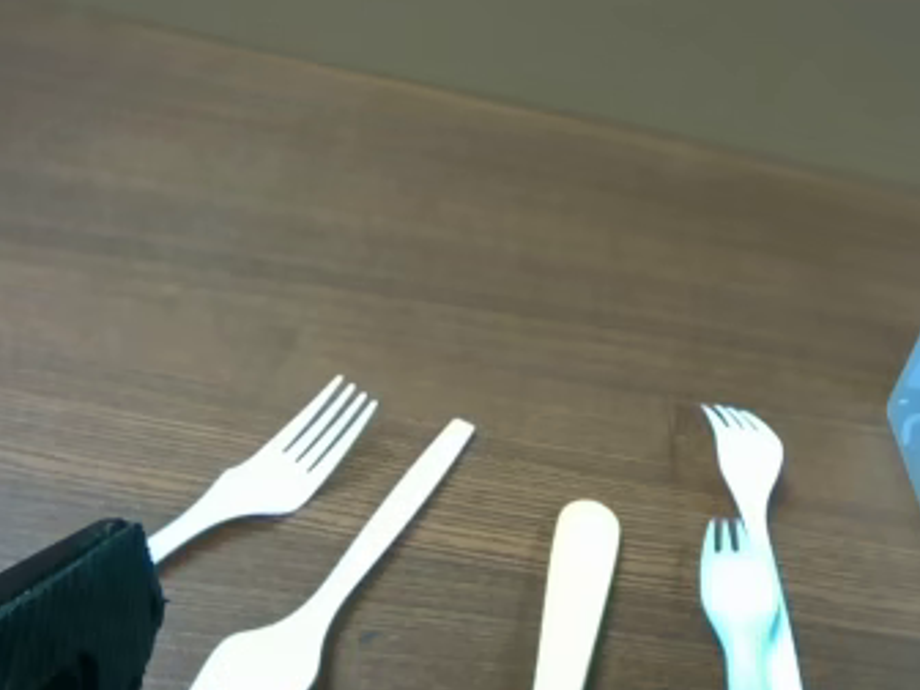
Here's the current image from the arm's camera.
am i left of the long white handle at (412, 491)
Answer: no
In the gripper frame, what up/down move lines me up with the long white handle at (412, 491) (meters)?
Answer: 0.141 meters down
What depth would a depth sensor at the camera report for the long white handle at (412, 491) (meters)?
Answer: 0.312 meters
